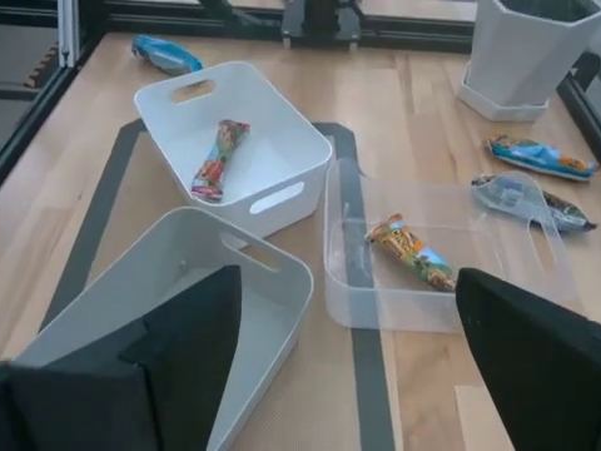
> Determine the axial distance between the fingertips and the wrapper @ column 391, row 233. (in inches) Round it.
Approx. 11 inches.
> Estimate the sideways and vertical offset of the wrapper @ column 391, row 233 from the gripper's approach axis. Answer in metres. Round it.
0.07 metres right; 0.10 metres down.
